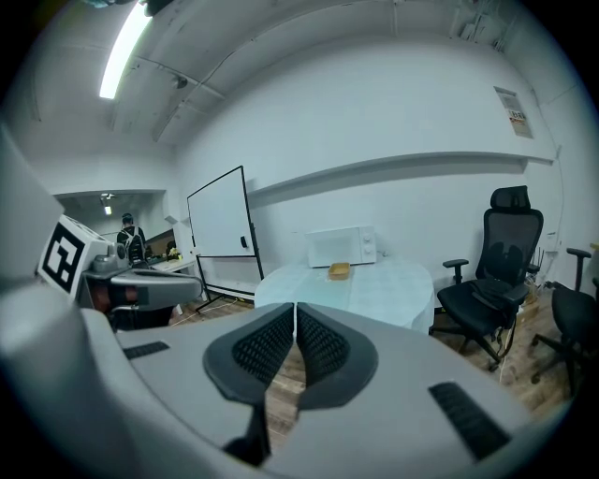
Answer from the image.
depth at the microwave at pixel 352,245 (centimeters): 87.9
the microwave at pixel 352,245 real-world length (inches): 17.8
